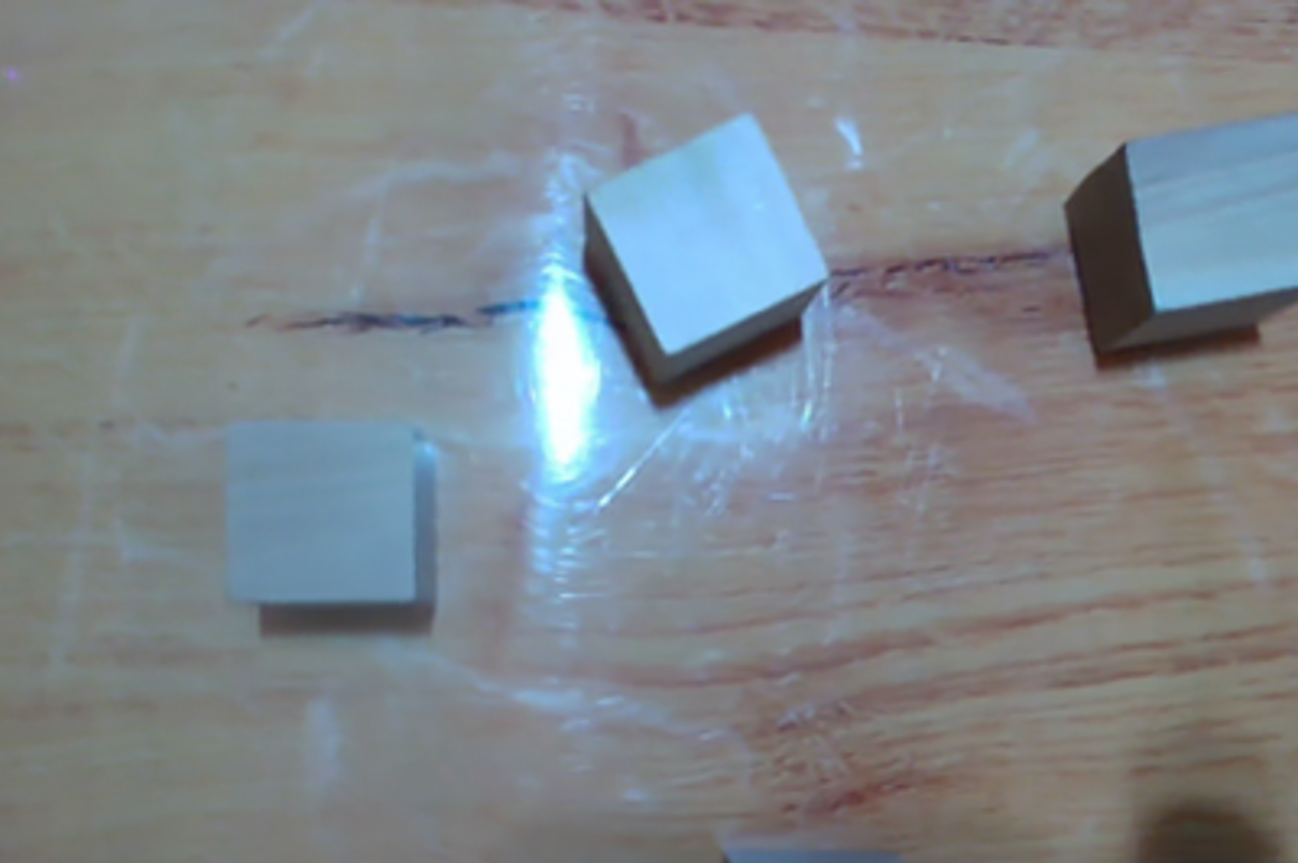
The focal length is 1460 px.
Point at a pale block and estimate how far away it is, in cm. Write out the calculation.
Pixel: (705, 254)
Opposite edges: (656, 161), (745, 338)
Size in the image = √((745 − 656)² + (338 − 161)²) = 198 px
True size ≈ 3.1 cm
Depth = focal length × true size ÷ size in the image = 1460 × 3.1 ÷ 198 = 22.9 cm
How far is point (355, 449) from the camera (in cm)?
23.0
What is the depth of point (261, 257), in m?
0.261
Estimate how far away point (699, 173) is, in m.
0.234
